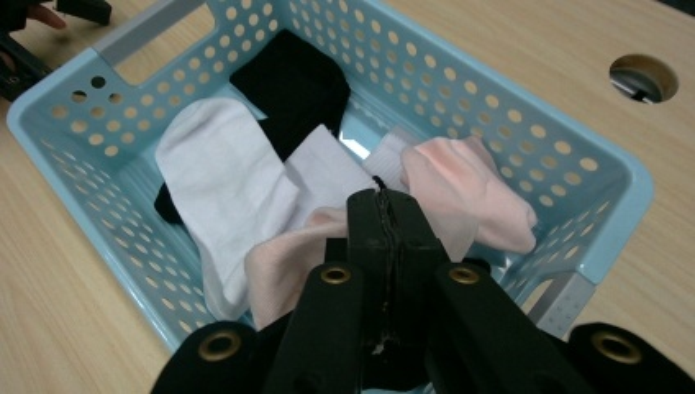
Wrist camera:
Q: Tell me how far into the scene pixel [486, 140] sits, measured from the camera. Roughly is fine.
A: 23 cm
Q: What distance is the white sock at [220, 178] from the camera at? Roughly is fine.
A: 26 cm
Q: Pixel [646, 137] and pixel [140, 87]: distance? Roughly is fine.
A: 37 cm
Q: Can the camera see the pink sock right now? Return a boolean.
A: True
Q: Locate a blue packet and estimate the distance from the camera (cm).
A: This photo doesn't show any blue packet.
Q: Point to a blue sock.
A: I can't answer that: there isn't a blue sock in the photo.
